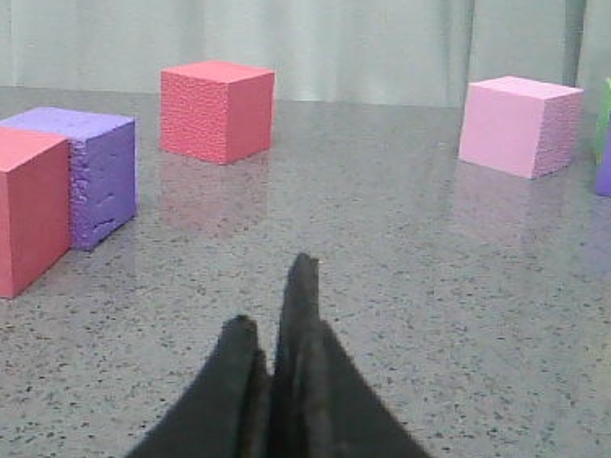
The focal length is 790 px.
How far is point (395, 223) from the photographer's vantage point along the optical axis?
483 millimetres

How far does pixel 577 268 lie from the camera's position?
1.428ft

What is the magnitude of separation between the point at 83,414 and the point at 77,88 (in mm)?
553

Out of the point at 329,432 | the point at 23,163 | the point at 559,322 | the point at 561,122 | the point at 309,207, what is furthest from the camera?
the point at 561,122

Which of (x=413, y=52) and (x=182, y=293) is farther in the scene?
(x=413, y=52)

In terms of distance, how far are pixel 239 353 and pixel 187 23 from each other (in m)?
0.700

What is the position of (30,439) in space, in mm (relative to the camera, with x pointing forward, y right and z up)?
(271, -93, -71)

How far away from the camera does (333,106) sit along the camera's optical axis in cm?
78.0

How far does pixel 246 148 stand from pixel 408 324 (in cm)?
26.6

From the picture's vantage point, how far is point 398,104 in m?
0.799

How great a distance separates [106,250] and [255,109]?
21.0 cm

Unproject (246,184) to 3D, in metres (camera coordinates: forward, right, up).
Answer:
(0.535, -0.040, 0.030)

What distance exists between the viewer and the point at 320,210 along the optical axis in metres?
0.497

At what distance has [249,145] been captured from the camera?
59.5 cm

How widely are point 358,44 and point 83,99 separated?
0.885ft

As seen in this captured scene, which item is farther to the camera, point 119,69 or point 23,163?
point 119,69

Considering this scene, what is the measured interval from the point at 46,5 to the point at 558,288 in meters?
0.557

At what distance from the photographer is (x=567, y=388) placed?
0.324 m

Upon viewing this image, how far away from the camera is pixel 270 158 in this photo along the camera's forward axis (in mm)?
596

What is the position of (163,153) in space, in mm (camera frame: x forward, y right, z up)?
(591, -106, 57)

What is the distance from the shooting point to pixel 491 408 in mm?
307

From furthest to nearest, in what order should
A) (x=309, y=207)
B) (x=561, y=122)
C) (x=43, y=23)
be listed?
(x=43, y=23) → (x=561, y=122) → (x=309, y=207)

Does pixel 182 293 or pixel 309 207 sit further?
pixel 309 207
